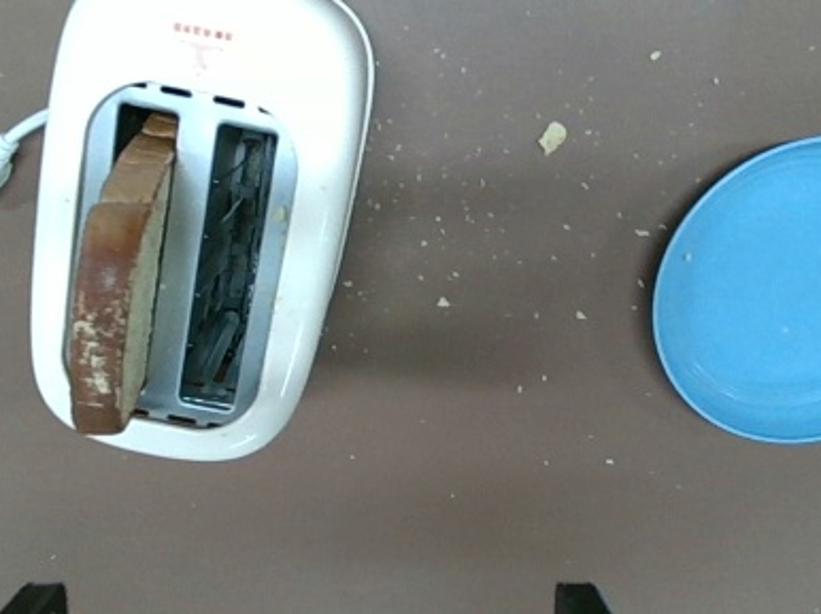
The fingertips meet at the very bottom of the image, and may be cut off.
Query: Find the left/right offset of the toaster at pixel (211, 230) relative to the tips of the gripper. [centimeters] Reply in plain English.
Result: To line the gripper up with the toaster at pixel (211, 230), it needs to move 5.9 cm to the left.
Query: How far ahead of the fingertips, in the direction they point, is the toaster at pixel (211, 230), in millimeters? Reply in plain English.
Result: Projected onto the approach axis, the distance from the fingertips to the toaster at pixel (211, 230) comes to 210 mm.
